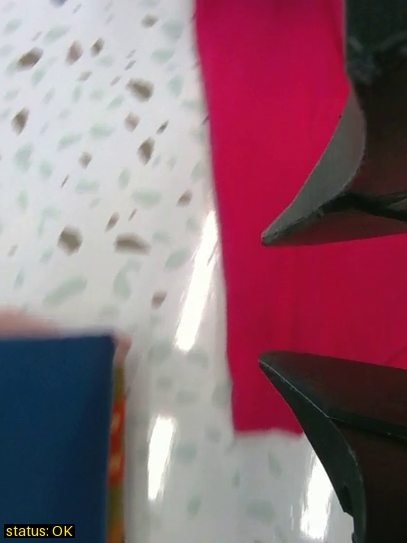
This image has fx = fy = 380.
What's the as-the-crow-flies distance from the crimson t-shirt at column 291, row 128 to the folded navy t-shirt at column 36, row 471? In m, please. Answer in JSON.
{"result_m": 0.272}
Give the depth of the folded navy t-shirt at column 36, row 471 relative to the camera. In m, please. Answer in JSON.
{"result_m": 0.158}
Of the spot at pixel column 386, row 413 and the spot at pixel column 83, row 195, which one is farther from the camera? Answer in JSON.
{"result": "spot at pixel column 83, row 195"}
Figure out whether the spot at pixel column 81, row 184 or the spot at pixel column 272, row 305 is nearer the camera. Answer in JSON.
{"result": "spot at pixel column 272, row 305"}
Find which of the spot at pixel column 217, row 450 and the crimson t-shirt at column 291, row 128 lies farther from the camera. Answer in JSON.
{"result": "crimson t-shirt at column 291, row 128"}
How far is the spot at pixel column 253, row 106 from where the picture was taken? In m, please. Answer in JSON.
{"result_m": 0.299}
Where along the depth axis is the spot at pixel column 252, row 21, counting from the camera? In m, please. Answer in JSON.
{"result_m": 0.328}
